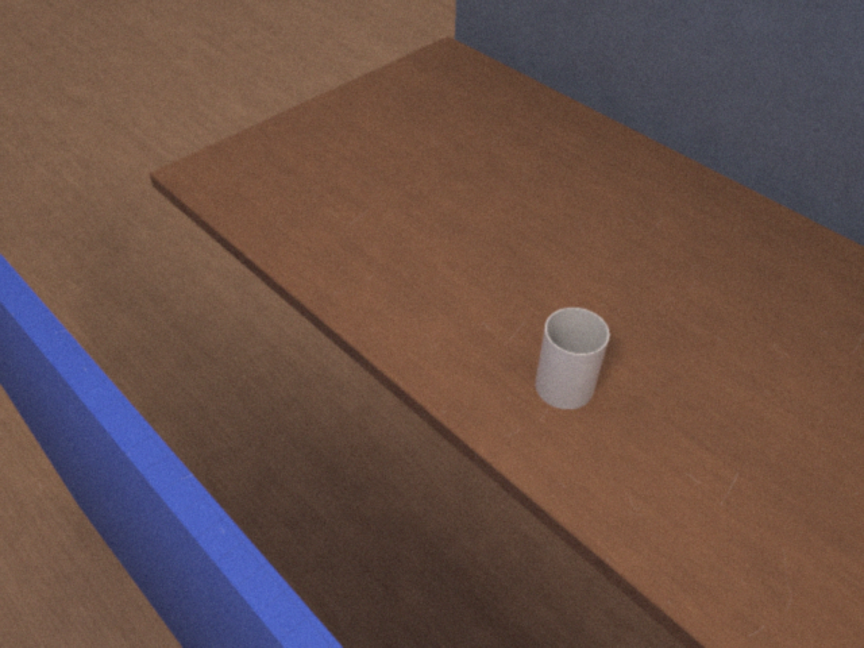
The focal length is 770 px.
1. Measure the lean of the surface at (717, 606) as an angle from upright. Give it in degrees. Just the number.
90
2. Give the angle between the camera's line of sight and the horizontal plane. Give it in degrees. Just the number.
47
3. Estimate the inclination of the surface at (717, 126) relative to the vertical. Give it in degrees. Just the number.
0
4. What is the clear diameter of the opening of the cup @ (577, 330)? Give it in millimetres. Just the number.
69
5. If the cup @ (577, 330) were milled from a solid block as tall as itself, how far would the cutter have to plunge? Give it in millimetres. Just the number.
98
